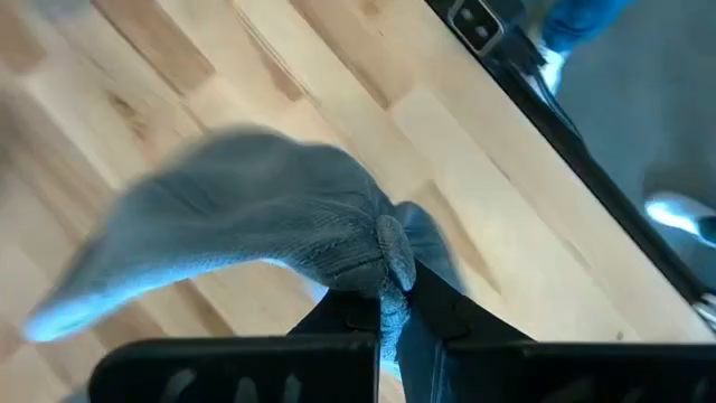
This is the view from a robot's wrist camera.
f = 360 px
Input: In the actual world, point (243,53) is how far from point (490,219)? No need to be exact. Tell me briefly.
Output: A straight line from point (243,53) to point (490,219) would be 26 centimetres long.
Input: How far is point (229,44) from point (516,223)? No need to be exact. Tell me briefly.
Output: Straight-line distance, point (229,44) to point (516,223): 30 centimetres.
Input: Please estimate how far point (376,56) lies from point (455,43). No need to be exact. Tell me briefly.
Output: The distance from point (376,56) to point (455,43) is 7 centimetres.
